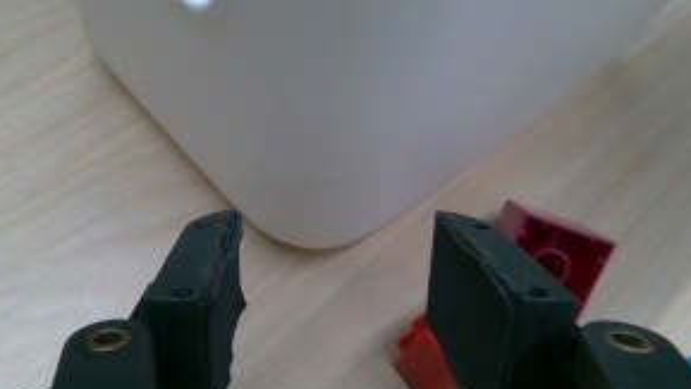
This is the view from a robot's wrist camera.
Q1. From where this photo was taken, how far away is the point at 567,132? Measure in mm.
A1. About 258 millimeters

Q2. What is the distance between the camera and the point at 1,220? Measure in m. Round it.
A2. About 0.18 meters

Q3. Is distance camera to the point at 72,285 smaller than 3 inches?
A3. No

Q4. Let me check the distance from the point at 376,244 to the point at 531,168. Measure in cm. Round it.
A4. About 9 centimeters

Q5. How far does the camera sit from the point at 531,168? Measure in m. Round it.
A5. About 0.24 meters

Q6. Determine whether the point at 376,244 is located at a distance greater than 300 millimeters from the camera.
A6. No

